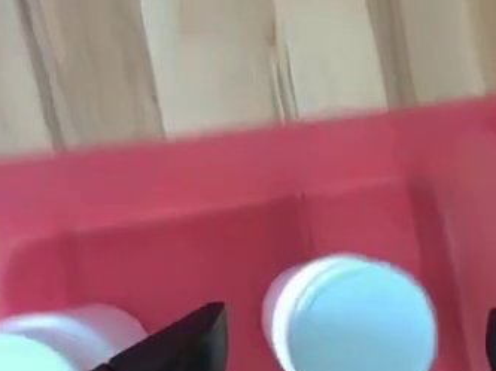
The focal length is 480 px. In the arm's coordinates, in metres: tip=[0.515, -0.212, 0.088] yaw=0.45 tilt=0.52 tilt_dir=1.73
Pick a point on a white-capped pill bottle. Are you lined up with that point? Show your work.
White-capped pill bottle: pixel (352, 331)
Where the gripper would land: (362, 332)
Offset right in the image ≈ -0.002 m
Offset up in the image ≈ 0.000 m
Image right, in the arm's axes = (cos(yaw), sin(yaw)) = (cos(0.45), sin(0.45)) = (0.900, 0.435)
Image up, in the arm's axes = (-sin(yaw), cos(yaw)) = (-0.435, 0.900)
Move = offset right · image right + offset up · image up = -0.002 · (0.900, 0.435) + 0.000 · (-0.435, 0.900) = (-0.002, -0.001) m
Target = tip + move = (0.515, -0.212) + (-0.002, -0.001) = (0.513, -0.213) m
Length of the move = √((-0.002)² + (-0.001)²) = 0.002 m
Lined up (within 0.02 m)? 0.002 < 0.02, so yes
